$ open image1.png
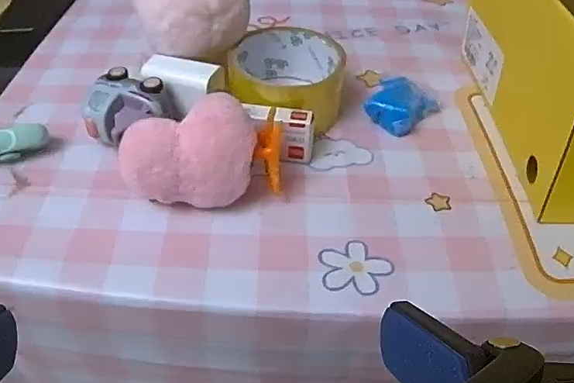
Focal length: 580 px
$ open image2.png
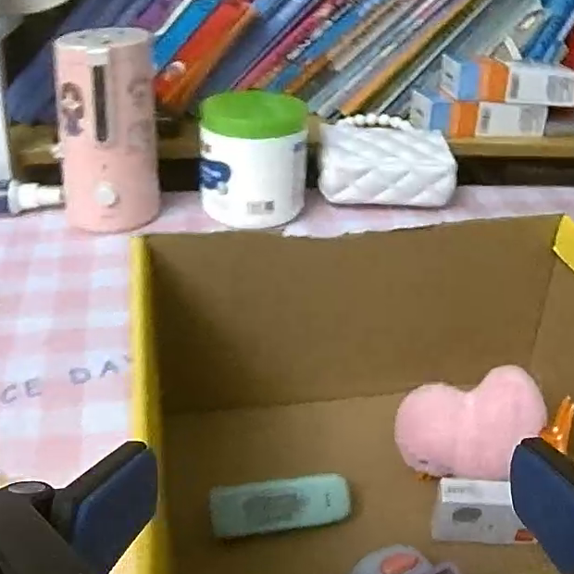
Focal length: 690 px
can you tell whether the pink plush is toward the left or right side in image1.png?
Left

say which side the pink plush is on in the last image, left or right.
Right

